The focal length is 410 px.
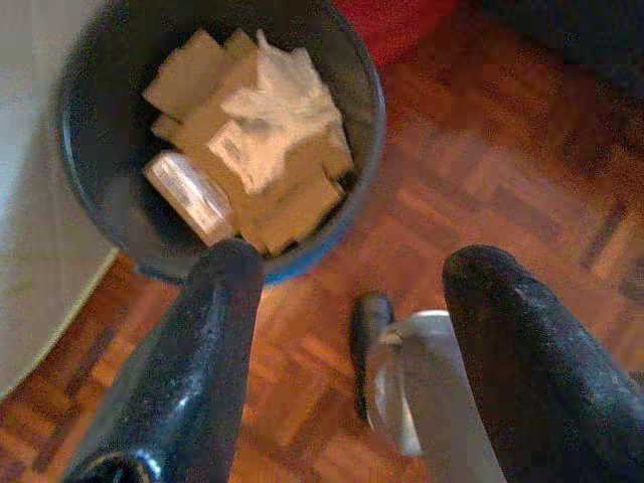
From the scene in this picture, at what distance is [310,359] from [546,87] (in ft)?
1.91

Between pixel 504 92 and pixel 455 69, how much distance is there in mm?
87

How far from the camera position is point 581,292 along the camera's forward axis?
63.9cm

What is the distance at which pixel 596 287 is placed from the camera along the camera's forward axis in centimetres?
63.8

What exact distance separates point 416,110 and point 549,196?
0.837 ft

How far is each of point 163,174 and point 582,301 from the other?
2.136 ft

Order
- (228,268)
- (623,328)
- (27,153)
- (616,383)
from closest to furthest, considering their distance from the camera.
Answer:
(616,383) → (228,268) → (27,153) → (623,328)

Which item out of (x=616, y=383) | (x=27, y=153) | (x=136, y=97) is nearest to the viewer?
(x=616, y=383)

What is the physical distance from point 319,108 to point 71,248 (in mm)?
422

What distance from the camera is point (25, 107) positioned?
0.39 metres

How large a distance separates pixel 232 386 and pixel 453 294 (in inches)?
2.23

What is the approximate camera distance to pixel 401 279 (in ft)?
2.13

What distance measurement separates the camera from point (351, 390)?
0.65m

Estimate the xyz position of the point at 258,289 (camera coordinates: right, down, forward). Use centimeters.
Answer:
(-1.6, 1.1, 9.5)

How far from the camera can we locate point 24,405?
2.293 ft

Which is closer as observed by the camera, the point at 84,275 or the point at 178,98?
the point at 178,98

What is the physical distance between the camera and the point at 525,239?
2.112 feet

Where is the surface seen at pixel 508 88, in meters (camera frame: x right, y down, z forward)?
(0.298, -0.252, 0.650)

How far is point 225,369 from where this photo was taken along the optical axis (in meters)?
0.07

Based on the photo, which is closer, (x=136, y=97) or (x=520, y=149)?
(x=136, y=97)

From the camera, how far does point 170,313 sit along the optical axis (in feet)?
0.23

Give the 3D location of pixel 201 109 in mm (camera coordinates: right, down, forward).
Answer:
(-155, -169, 507)

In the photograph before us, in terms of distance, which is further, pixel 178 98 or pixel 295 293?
pixel 295 293
